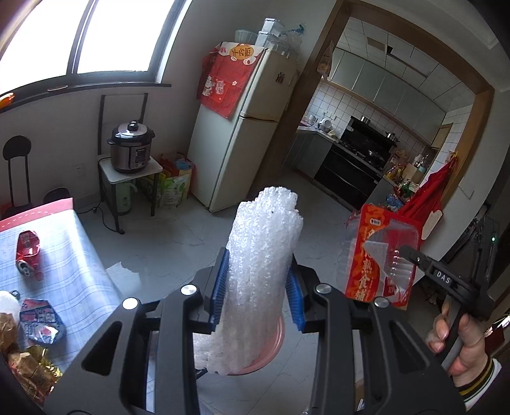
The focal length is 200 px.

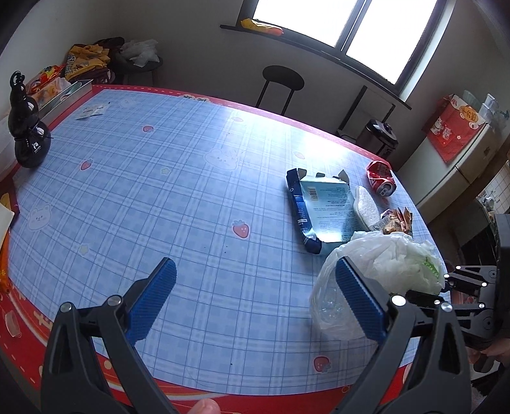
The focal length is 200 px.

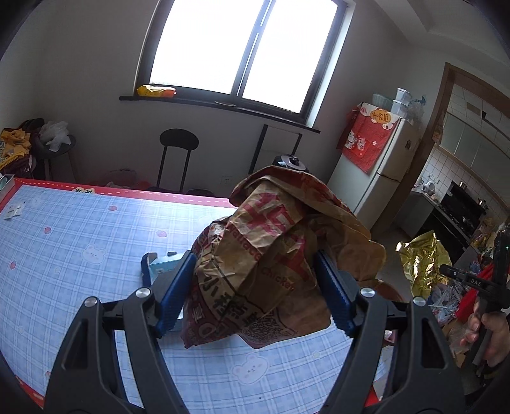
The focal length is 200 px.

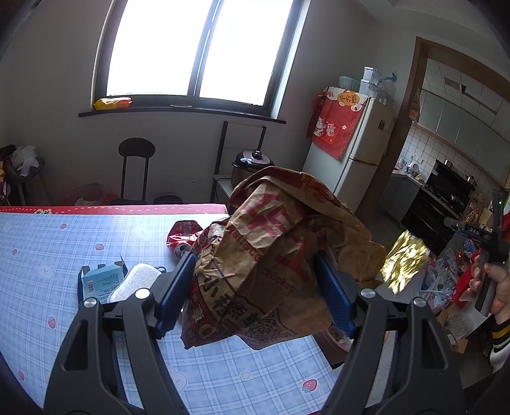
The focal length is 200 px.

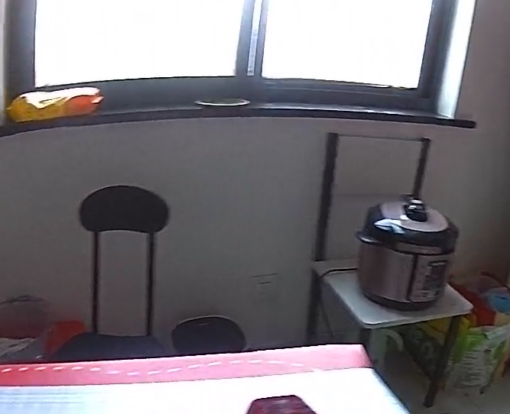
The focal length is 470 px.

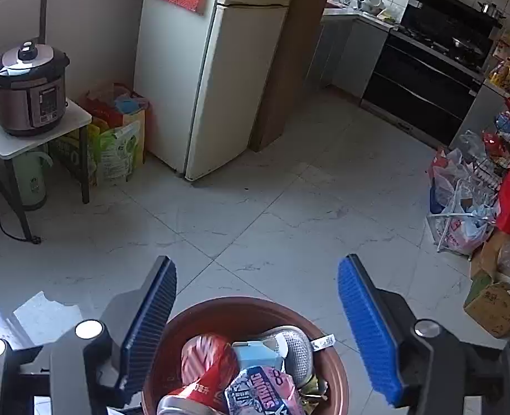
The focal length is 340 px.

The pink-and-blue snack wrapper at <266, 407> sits 0.36 meters from the camera.
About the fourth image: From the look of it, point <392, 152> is 1.46 meters from the camera.
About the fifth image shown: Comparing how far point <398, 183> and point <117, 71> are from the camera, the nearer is point <117, 71>.
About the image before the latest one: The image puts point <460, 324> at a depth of 1.31 meters.
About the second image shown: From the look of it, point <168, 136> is 0.37 meters from the camera.
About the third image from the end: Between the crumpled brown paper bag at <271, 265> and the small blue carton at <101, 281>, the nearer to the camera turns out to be the crumpled brown paper bag.
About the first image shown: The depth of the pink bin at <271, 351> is 0.34 meters.
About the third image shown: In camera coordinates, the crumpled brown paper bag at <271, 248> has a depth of 0.10 meters.
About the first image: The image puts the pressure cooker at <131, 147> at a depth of 0.88 meters.
